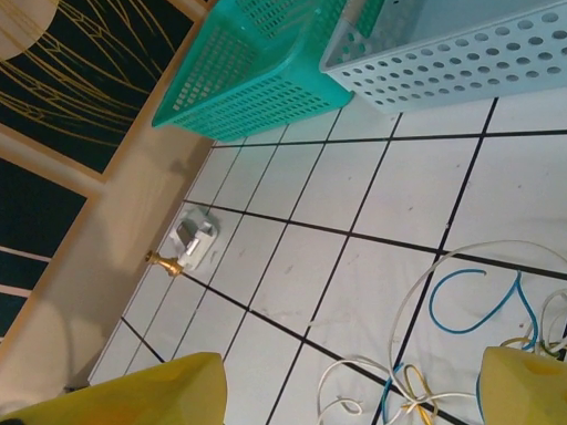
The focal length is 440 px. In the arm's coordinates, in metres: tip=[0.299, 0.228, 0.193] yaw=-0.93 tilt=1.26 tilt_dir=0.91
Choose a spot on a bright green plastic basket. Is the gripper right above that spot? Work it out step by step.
Bright green plastic basket: at (248, 79)
Going straight down, the gripper lands: below the image
Error right in the image ≈ -0.177 m
Error up in the image ≈ 0.359 m
Image right, in the arm's axes = (cos(yaw), sin(yaw)) = (cos(-0.93), sin(-0.93)) = (0.598, -0.802)
Image up, in the arm's axes = (-sin(yaw), cos(yaw)) = (0.802, 0.598)
Move = error right * image right + error up * image up = -0.177 * (0.598, -0.802) + 0.359 * (0.802, 0.598) = (0.182, 0.357) m
Target = tip + move = (0.299, 0.228) + (0.182, 0.357) = (0.481, 0.585) m
Length of the move = sqrt(0.182^2 + 0.357^2) = 0.401 m
Lined up (within 0.02 m)? 0.401 >= 0.02, so no
